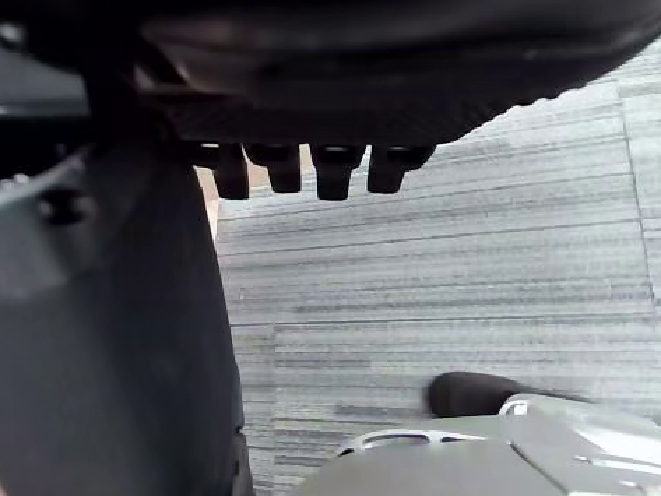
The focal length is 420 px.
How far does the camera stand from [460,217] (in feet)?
1.970

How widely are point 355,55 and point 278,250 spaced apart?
2.015ft

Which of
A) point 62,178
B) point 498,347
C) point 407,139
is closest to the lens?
point 62,178

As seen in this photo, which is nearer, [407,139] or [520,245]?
[407,139]

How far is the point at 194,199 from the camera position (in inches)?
2.78

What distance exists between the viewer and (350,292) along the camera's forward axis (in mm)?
615

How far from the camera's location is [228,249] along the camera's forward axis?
0.679m

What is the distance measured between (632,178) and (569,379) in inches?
10.44

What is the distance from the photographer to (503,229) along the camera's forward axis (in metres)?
0.581

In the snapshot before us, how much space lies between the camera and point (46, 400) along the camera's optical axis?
0.175 ft

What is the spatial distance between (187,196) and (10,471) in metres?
0.049

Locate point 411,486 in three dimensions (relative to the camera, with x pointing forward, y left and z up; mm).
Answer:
(84, -16, -48)

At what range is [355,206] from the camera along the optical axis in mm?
644

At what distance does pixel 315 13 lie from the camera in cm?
4.4

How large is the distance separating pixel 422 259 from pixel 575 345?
210 millimetres

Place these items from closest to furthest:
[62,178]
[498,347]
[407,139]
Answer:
1. [62,178]
2. [407,139]
3. [498,347]

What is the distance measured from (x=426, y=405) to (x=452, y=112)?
0.549m

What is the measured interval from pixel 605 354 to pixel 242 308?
1.587 feet

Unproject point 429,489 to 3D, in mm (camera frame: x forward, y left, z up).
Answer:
(83, -20, -48)

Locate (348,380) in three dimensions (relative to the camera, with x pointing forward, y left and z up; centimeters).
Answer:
(58.5, -2.5, -18.4)

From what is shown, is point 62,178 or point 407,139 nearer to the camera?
point 62,178

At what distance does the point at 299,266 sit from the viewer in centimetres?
64.4

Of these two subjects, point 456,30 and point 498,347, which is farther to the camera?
point 498,347
